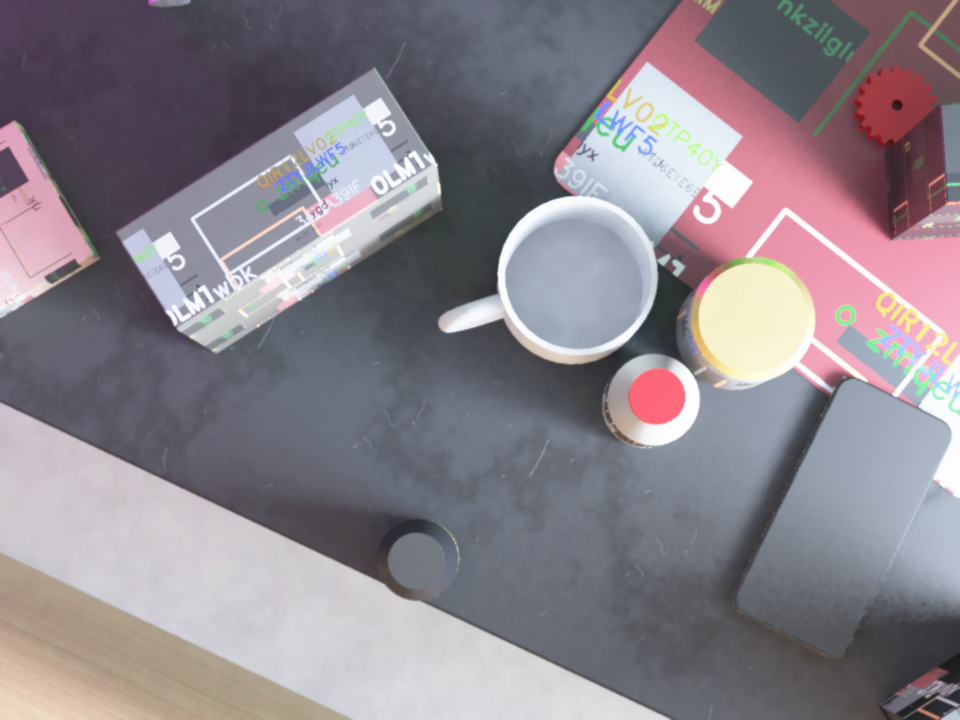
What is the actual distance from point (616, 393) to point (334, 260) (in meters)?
0.169

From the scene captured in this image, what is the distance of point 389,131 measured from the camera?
1420 mm

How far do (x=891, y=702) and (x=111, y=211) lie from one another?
0.524m

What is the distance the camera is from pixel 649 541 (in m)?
1.624

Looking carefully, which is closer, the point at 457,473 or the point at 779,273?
the point at 779,273

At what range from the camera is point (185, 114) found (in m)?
1.637

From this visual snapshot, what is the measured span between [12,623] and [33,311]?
0.309 m

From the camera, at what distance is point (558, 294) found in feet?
5.333

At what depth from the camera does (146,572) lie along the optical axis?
7.600 feet

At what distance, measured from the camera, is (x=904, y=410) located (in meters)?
1.618

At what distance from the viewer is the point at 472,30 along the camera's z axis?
163.9 cm

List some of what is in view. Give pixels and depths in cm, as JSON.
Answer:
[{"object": "box", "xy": [286, 214], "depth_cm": 141.8}]

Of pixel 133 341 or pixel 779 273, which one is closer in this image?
pixel 779 273

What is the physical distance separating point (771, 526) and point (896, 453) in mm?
82

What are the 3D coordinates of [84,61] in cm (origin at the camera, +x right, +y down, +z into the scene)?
(-22.8, -17.2, 163.8)

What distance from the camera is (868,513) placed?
1.615m

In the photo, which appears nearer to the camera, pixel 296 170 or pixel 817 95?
pixel 296 170

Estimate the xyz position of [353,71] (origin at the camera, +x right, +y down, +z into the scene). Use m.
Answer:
(-0.073, -0.166, 1.638)
